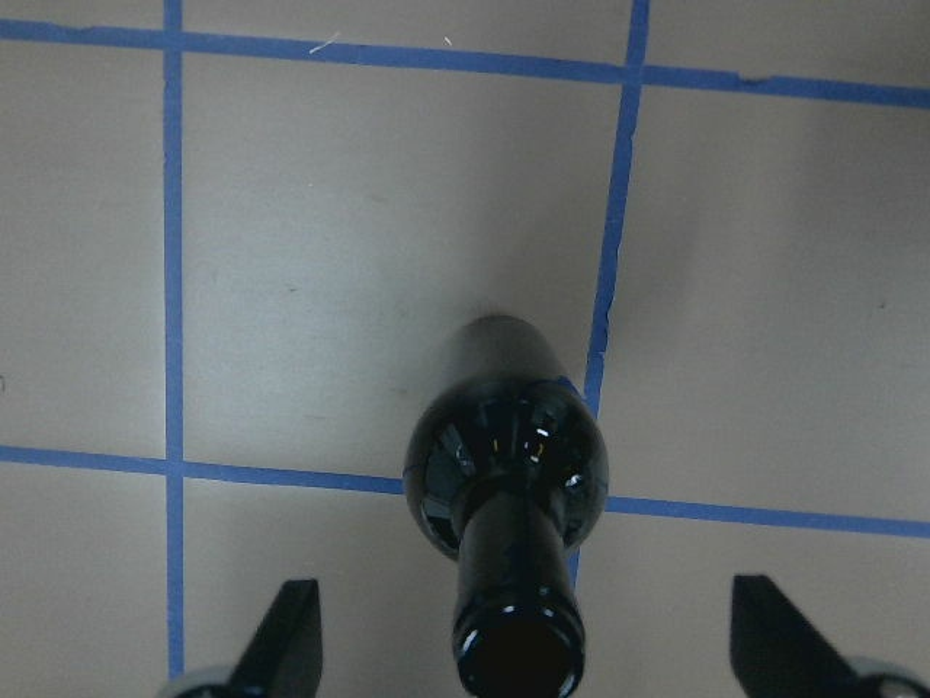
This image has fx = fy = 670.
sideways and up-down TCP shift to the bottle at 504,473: 0.1 centimetres left, 1.5 centimetres up
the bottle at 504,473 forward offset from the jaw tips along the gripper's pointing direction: 4.8 centimetres
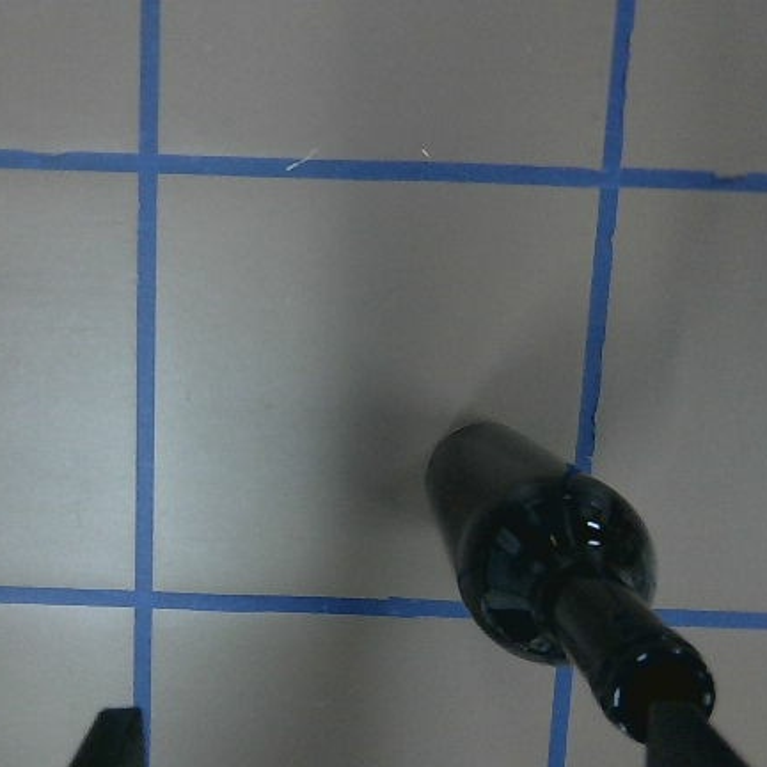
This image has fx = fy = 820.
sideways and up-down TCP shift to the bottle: 6.4 centimetres right, 0.3 centimetres up
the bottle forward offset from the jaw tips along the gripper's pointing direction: 12.4 centimetres
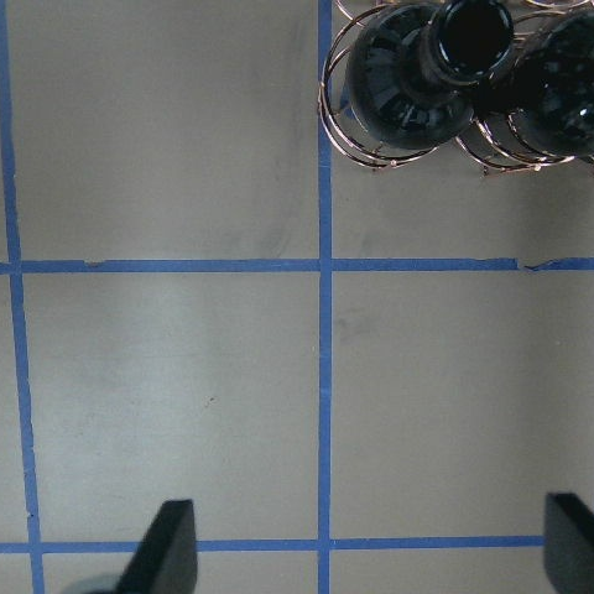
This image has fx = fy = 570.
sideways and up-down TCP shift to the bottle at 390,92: 2.0 centimetres right, 14.6 centimetres up
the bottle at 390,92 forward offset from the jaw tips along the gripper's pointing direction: 12.7 centimetres
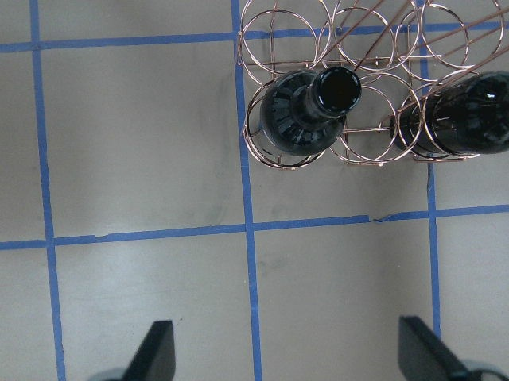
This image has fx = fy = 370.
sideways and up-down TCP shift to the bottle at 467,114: 16.3 centimetres right, 10.8 centimetres up
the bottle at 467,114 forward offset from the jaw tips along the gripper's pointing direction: 15.5 centimetres
